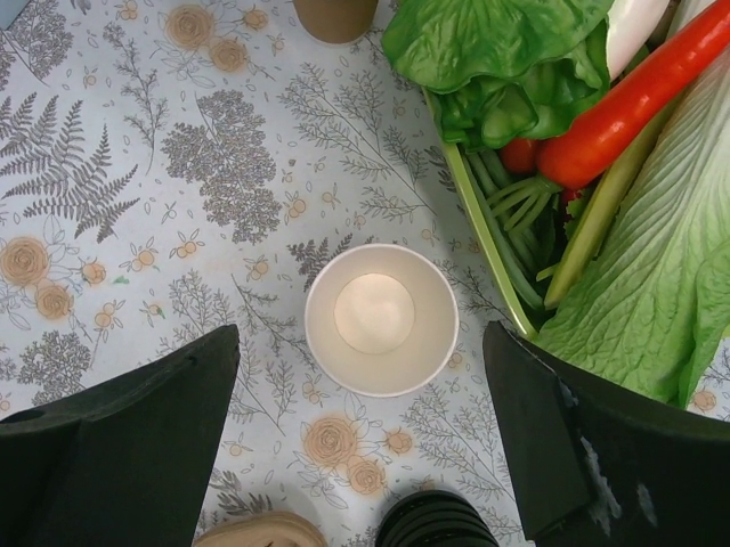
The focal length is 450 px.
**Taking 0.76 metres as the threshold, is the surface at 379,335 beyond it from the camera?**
no

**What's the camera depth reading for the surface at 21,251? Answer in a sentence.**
Its depth is about 0.361 metres.

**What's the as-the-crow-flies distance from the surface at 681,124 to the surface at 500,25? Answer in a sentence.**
That's roughly 0.123 metres.

